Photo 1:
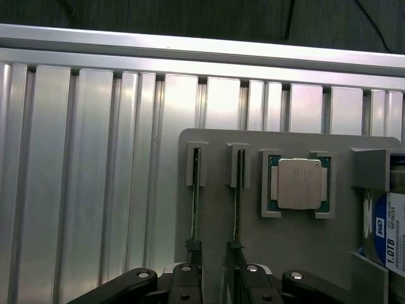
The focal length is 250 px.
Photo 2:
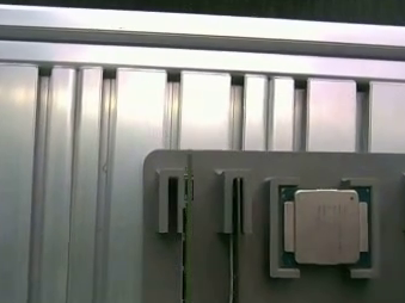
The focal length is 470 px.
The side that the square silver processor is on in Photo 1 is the right.
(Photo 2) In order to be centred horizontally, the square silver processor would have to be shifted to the left.
